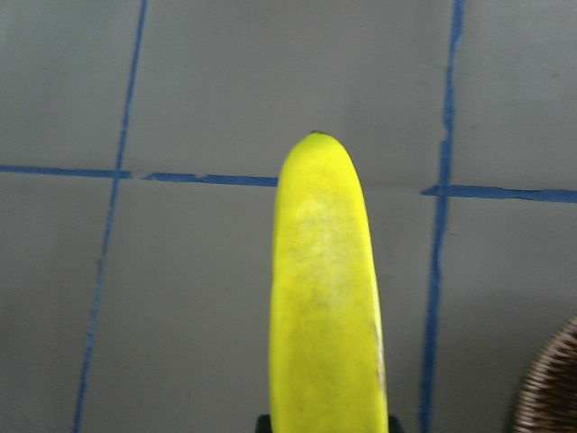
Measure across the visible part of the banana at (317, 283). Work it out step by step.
Real size: about 3.4 cm
Edge pixels: (272, 285), (375, 281)
Apparent size = sqrt((375 - 272)^2 + (285 - 281)^2) = 103 px
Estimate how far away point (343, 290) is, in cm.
12.9
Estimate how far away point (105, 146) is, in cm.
55.5
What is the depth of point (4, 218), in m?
0.623
